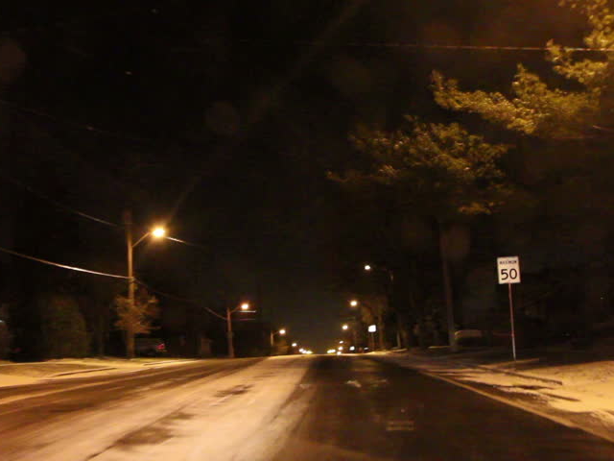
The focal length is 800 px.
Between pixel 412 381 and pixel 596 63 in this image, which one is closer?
pixel 596 63

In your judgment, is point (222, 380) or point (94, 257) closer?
point (222, 380)

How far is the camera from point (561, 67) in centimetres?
1865

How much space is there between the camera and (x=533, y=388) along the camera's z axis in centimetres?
1823

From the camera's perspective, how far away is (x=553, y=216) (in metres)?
23.1

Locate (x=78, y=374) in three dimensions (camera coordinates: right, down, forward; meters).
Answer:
(-9.89, 6.20, 34.33)

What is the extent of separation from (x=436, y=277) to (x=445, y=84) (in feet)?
92.4

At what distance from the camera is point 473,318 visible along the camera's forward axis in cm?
6175

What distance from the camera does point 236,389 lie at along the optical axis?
66.4 ft

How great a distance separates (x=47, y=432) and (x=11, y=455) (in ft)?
7.01

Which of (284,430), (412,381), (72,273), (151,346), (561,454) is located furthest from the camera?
(151,346)

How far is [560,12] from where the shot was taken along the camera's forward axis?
789 inches

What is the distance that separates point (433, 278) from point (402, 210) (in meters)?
16.3

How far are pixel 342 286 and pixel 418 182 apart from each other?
32867mm

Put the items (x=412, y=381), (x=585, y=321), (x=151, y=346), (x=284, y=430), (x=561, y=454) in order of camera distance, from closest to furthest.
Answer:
(x=561, y=454) → (x=284, y=430) → (x=412, y=381) → (x=585, y=321) → (x=151, y=346)

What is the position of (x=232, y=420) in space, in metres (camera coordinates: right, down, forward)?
(-1.25, 3.18, 13.35)

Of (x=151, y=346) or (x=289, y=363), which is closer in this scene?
(x=289, y=363)

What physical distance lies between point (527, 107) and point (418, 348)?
109 ft

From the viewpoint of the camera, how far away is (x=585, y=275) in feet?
102

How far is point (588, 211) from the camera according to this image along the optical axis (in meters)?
21.6

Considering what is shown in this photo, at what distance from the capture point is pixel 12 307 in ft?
147

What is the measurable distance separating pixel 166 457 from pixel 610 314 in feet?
100

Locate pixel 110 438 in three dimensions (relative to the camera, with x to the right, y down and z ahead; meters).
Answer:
(-2.83, 2.99, 11.45)
